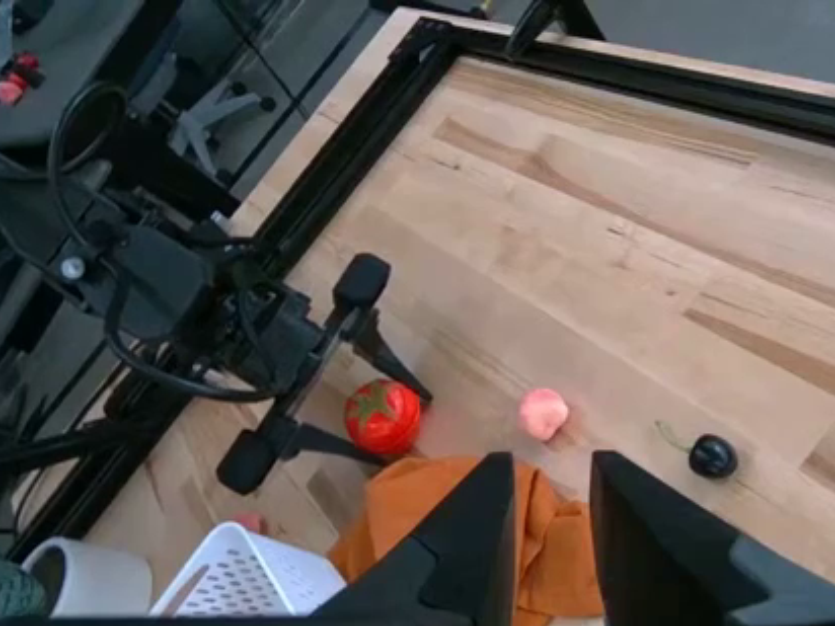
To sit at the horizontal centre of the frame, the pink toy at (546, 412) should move left.
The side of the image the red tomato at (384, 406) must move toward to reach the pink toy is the right.
